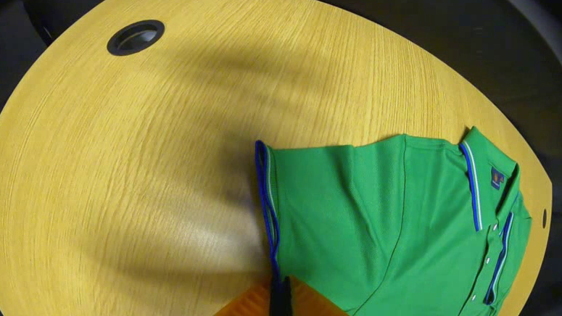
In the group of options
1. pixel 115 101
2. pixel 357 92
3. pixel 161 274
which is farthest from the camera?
pixel 357 92

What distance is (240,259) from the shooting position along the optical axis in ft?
0.400

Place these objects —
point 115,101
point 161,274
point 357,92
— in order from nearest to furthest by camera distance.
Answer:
point 161,274 → point 115,101 → point 357,92

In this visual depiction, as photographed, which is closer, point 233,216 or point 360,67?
point 233,216

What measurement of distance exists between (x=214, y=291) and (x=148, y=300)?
0.047m

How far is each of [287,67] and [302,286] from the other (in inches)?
6.62

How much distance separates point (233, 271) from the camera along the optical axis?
119 mm

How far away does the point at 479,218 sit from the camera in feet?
0.545

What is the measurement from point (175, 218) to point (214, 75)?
11.0 cm

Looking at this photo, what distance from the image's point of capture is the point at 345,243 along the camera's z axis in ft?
0.438

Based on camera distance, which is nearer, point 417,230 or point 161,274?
point 161,274

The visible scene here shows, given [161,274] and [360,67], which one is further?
[360,67]

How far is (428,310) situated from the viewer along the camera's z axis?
0.134 meters

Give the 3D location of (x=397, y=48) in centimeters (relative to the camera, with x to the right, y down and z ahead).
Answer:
(12.4, -14.1, 20.4)

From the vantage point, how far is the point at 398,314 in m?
0.128

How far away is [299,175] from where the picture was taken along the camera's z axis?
14.1 centimetres

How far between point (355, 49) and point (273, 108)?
0.367ft

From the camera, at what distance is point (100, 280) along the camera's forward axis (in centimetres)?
9.7

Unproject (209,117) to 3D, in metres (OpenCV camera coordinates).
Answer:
(-0.045, -0.030, 0.141)

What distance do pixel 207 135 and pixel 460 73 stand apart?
12.84 inches

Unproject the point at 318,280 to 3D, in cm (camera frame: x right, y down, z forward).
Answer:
(2.4, 8.5, 12.4)

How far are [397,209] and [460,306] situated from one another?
174 mm

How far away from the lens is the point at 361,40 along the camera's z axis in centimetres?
19.2
